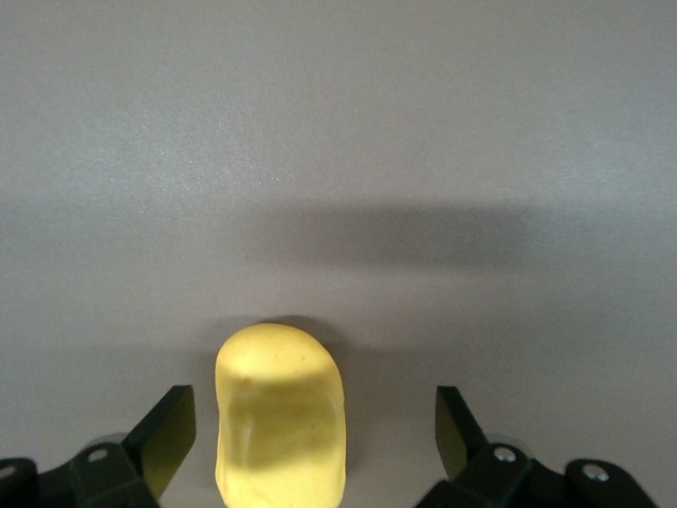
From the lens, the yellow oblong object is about 15.2 centimeters away.
